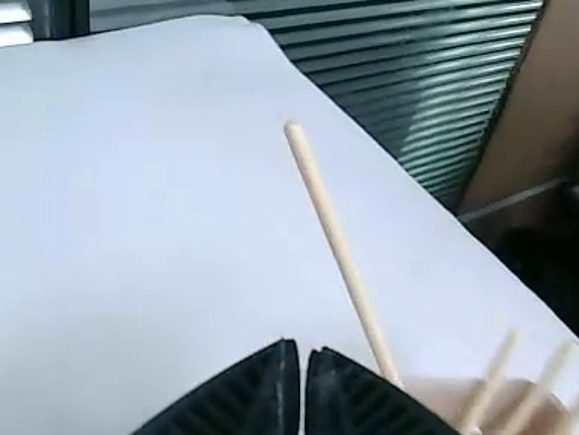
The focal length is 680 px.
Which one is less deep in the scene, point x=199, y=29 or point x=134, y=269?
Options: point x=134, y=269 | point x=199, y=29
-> point x=134, y=269
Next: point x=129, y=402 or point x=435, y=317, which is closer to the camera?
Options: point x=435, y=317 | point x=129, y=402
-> point x=129, y=402
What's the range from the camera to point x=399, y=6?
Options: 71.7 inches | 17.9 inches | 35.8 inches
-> 35.8 inches
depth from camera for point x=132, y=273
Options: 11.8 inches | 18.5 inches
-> 18.5 inches
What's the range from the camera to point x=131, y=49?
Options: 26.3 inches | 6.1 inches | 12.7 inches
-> 26.3 inches
